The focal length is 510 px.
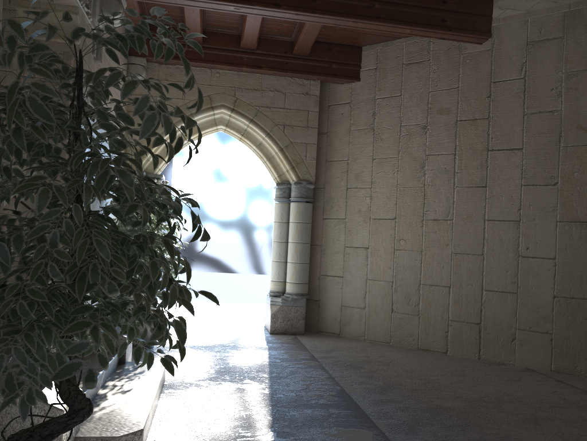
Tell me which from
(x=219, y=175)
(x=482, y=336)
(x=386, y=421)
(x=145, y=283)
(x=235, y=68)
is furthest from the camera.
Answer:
(x=219, y=175)

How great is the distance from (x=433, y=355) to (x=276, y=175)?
8.69 ft

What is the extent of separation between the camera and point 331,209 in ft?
19.6

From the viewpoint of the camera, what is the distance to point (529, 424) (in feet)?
10.1

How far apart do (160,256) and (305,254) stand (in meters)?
4.41

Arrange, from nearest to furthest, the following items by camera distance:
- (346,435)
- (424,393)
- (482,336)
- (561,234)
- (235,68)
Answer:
(346,435) → (424,393) → (561,234) → (482,336) → (235,68)

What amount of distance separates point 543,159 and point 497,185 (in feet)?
1.50

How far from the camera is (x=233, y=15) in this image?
5.19 metres

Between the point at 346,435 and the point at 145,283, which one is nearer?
the point at 145,283

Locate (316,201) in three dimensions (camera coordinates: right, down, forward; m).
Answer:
(0.27, -0.52, 6.11)

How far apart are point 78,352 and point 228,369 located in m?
3.01

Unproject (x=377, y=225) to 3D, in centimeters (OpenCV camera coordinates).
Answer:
(93, -21, 563)

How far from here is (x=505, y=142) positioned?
192 inches

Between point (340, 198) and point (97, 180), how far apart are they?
16.0 ft

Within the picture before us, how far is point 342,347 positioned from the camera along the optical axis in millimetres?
5198

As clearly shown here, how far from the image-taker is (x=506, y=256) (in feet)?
15.9

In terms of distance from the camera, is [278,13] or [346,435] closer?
[346,435]

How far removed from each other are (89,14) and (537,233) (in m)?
4.15

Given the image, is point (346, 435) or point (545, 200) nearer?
point (346, 435)

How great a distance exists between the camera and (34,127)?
115cm

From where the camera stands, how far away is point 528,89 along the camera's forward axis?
4784 mm

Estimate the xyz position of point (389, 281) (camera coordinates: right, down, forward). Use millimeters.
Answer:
(1045, 401, 5525)

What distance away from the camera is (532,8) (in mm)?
4754
